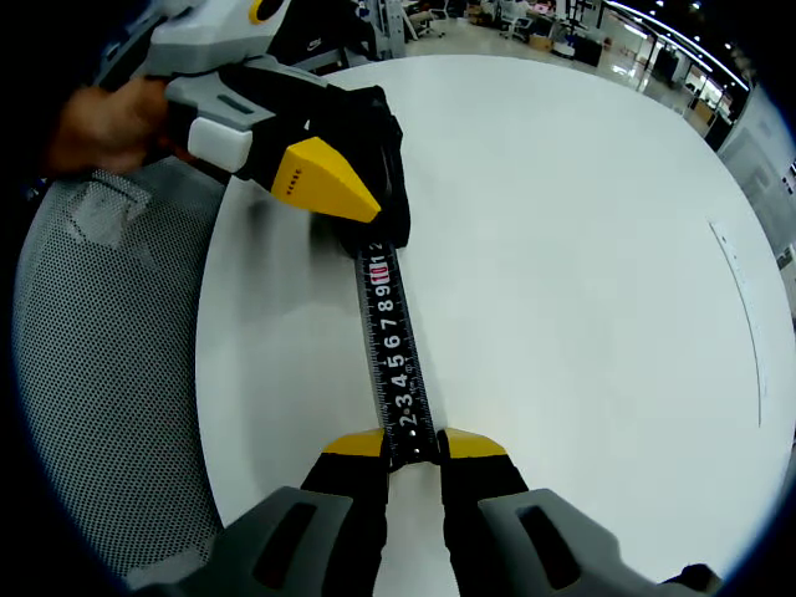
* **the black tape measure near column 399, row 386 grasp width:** 23 millimeters
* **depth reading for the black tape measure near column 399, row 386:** 120 millimeters
